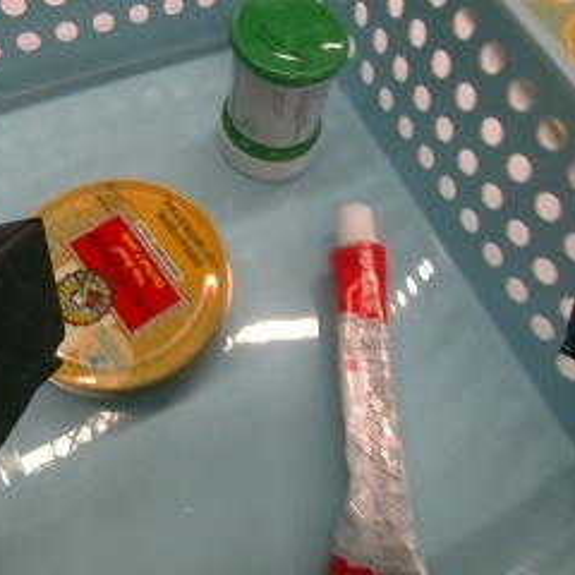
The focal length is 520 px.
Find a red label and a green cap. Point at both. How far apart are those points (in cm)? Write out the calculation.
Red label: at (109, 247), depth ≈ 16.3 cm
Green cap: at (288, 34), depth ≈ 16.6 cm
Gap across the image ≈ 8.9 cm
Depth gap = 16.6 - 16.3 = 0.3 cm
Distance = √(gap across the image² + depth gap²) = √(8.9² + 0.3²) = 8.9 cm
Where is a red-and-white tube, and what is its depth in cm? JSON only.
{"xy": [377, 540], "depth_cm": 14.4}
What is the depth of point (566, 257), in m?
0.15
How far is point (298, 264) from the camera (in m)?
0.20
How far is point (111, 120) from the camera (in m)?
0.21
